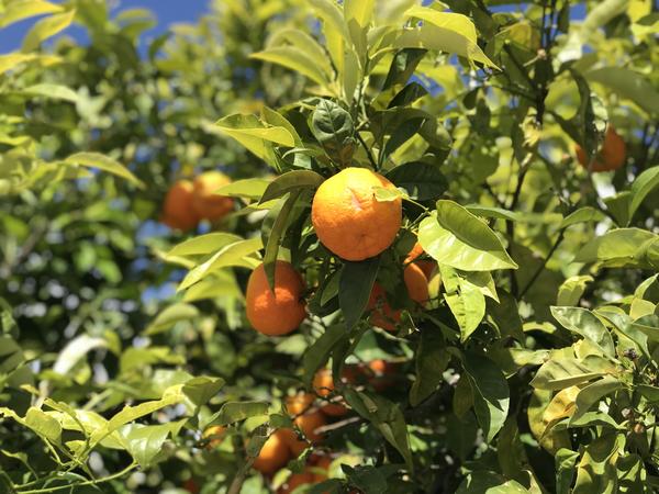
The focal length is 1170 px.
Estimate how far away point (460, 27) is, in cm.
97.1
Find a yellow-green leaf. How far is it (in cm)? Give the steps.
Location: (103, 165)
Opposite edges: (71, 155), (143, 183)
Apparent span = sqrt((143 - 71)^2 + (183 - 155)^2) = 77 px
Actual span: about 8.3 cm
Depth = focal length * actual span / apparent span = 1170 * 8.3 / 77 = 126.1 cm
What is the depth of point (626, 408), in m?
0.936
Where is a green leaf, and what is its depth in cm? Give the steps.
Location: (443, 34)
Opposite edges: (405, 17), (495, 65)
Apparent span = sqrt((495 - 405)^2 + (65 - 17)^2) = 102 px
Actual span: about 8.6 cm
Depth = focal length * actual span / apparent span = 1170 * 8.6 / 102 = 98.6 cm
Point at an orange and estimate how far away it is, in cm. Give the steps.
Location: (355, 214)
Opposite edges: (335, 175), (376, 255)
Apparent span = sqrt((376 - 335)^2 + (255 - 175)^2) = 90 px
Actual span: about 7.1 cm
Depth = focal length * actual span / apparent span = 1170 * 7.1 / 90 = 92.3 cm
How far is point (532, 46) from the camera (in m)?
1.169
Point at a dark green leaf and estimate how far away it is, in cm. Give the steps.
Location: (488, 393)
Opposite edges: (477, 354), (495, 435)
Apparent span = sqrt((495 - 477)^2 + (435 - 354)^2) = 83 px
Actual span: about 6.8 cm
Depth = focal length * actual span / apparent span = 1170 * 6.8 / 83 = 95.9 cm
